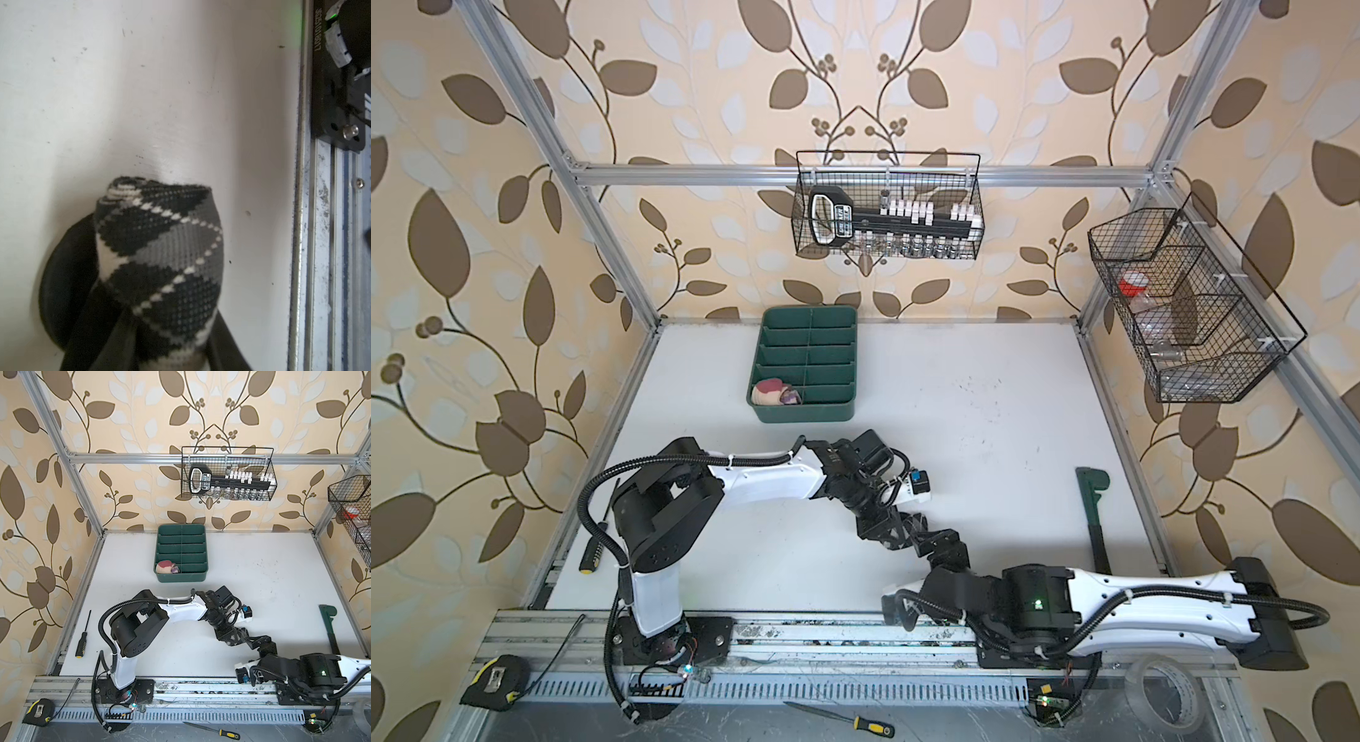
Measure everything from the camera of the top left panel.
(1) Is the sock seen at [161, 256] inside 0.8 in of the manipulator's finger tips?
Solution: No.
